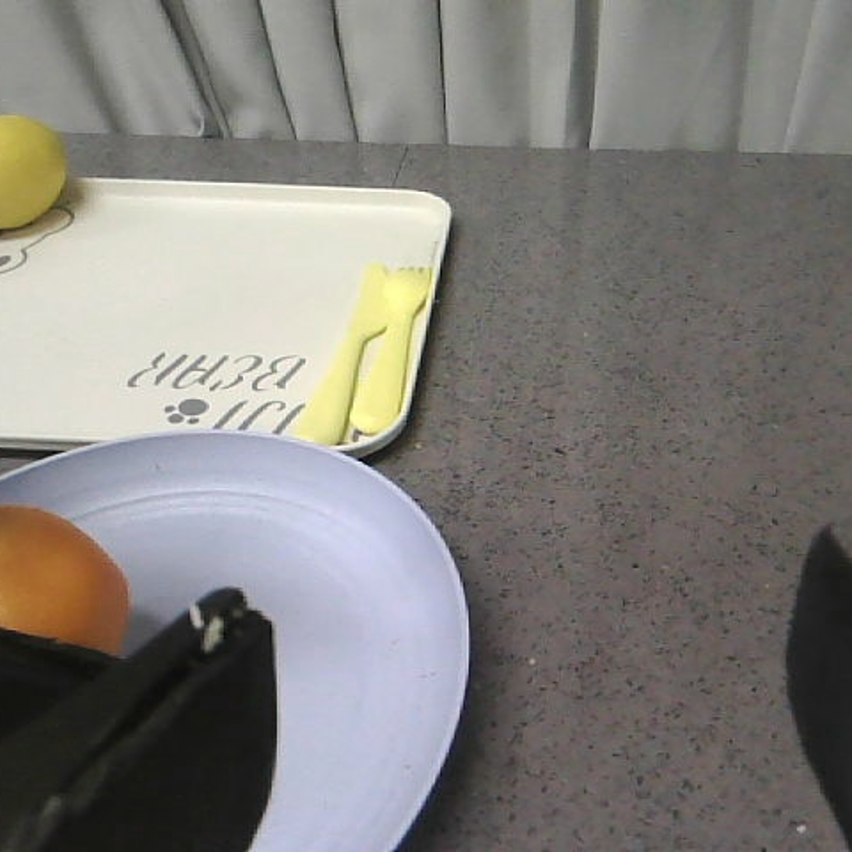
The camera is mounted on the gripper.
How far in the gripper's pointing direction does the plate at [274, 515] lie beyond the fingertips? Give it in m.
About 0.222 m along the axis.

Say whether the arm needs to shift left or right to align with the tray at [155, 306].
It's left for the tray at [155, 306].

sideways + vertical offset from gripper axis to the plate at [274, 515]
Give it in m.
Go 0.100 m left and 0.097 m down.

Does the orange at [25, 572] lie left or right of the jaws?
Left, as far as I can tell.

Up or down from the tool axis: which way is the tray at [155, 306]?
You'd move down.

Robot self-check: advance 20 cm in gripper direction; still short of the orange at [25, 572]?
No.

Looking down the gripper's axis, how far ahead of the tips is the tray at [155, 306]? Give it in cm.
It's 38.3 cm.

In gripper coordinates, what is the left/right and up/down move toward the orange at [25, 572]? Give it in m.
Go 0.143 m left and 0.064 m down.

